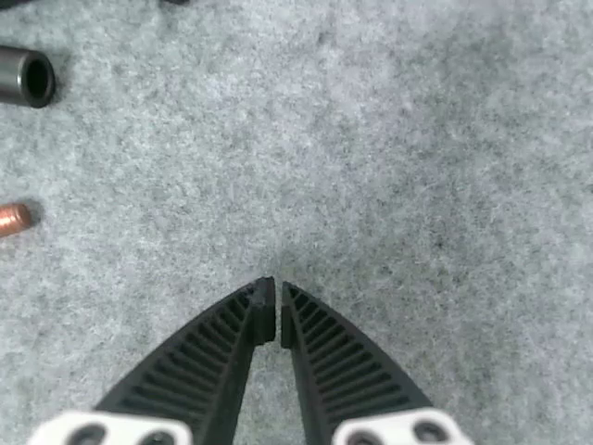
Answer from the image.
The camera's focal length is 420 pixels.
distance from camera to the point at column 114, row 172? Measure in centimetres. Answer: 13.9 cm
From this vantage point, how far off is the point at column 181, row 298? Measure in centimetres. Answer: 13.6 cm
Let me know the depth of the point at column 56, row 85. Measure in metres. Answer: 0.142 m
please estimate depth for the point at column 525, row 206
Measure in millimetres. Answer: 141 mm
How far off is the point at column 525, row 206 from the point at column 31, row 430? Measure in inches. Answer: 6.9 in
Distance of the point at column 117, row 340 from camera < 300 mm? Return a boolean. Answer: true
